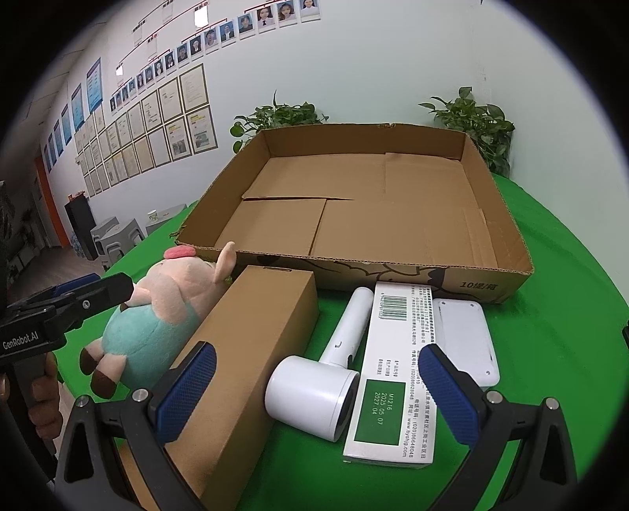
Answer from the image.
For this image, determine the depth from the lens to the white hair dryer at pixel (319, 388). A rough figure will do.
Around 15 cm

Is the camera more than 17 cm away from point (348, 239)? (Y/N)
Y

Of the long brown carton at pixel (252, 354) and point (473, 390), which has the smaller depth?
Point (473, 390)

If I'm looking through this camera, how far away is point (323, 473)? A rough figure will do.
Around 14 cm

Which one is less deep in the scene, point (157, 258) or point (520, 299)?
Point (520, 299)

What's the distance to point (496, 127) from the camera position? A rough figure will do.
Around 68 cm

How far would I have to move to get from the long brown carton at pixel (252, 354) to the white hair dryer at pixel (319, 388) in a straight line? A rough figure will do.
Around 6 cm

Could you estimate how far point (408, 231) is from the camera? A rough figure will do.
Around 33 cm

